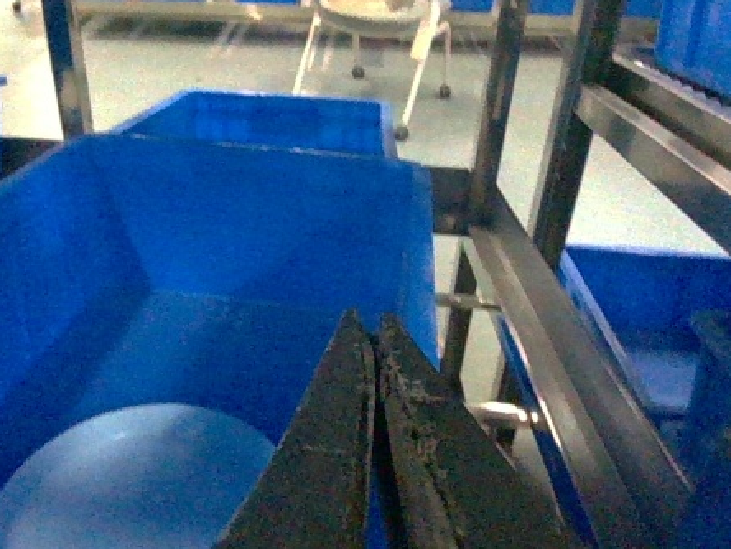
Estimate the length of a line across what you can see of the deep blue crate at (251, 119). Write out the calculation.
Real span ≈ 33.1 cm
Edge pixels: (147, 111), (393, 130)
Apparent span = √((393 − 147)² + (130 − 111)²) = 247 px
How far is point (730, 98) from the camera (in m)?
0.737
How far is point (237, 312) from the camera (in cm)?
64.9
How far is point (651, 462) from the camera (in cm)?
50.4
